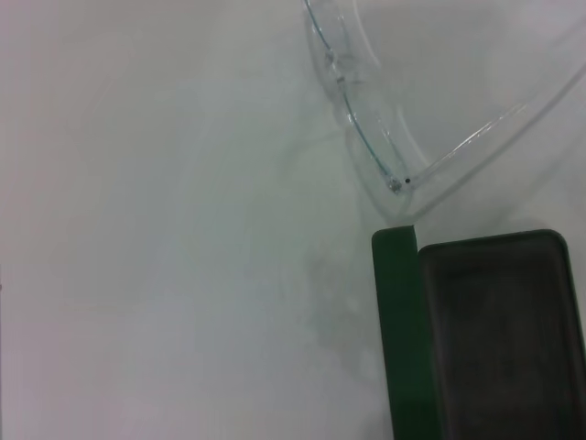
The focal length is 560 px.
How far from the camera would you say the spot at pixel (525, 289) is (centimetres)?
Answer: 25.7 cm
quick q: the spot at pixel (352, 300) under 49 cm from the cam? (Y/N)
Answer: Y
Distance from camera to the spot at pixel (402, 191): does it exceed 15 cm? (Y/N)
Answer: Y
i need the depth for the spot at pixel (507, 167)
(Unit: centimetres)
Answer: 27.2 cm
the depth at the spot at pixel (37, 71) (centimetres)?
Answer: 44.5 cm
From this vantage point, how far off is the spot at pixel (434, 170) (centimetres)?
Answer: 28.8 cm
